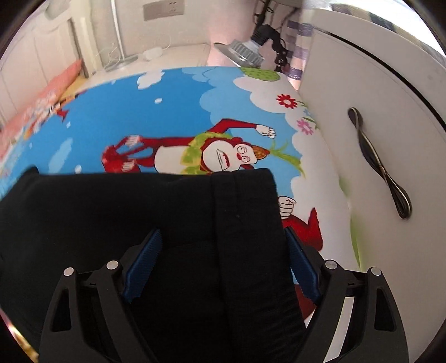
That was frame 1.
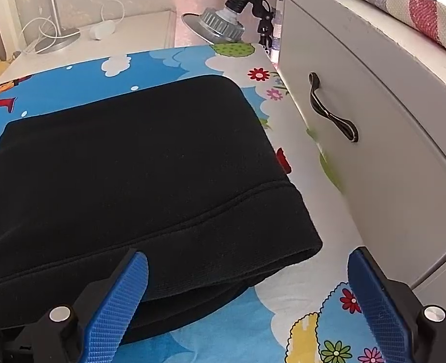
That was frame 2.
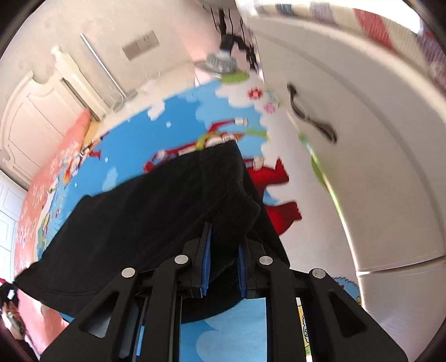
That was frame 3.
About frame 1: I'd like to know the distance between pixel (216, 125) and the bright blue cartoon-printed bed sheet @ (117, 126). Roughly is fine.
Around 14 centimetres.
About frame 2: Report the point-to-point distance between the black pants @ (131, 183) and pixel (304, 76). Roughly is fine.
The distance is about 26 centimetres.
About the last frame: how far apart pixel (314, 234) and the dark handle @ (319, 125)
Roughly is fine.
roughly 13 centimetres
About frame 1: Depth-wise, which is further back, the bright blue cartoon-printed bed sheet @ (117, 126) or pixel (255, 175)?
The bright blue cartoon-printed bed sheet @ (117, 126) lies farther out.
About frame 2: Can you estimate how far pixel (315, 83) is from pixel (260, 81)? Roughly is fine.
About 13 centimetres, straight-line.
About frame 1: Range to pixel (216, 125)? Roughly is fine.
It's about 20 centimetres away.
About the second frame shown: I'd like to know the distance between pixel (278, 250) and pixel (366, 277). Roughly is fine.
I'd say 9 centimetres.
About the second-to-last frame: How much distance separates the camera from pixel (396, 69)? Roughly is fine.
It's roughly 18 centimetres from the lens.
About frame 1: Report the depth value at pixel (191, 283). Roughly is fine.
9 centimetres, roughly.
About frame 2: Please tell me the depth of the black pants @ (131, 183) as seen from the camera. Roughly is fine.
About 23 centimetres.
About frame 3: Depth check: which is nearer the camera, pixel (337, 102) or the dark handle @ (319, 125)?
Pixel (337, 102) is in front.
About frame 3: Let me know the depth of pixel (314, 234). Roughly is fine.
It's 18 centimetres away.
